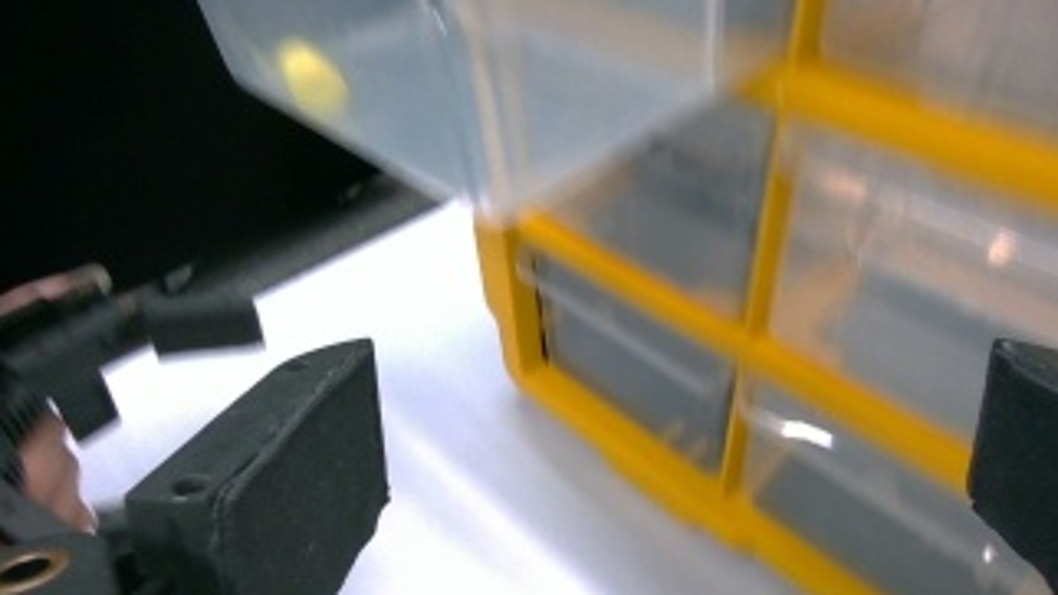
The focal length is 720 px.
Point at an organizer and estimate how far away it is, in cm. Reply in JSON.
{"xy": [484, 57], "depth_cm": 12.7}
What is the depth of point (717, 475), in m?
0.313
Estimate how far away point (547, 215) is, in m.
0.301
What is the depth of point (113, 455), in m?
0.364
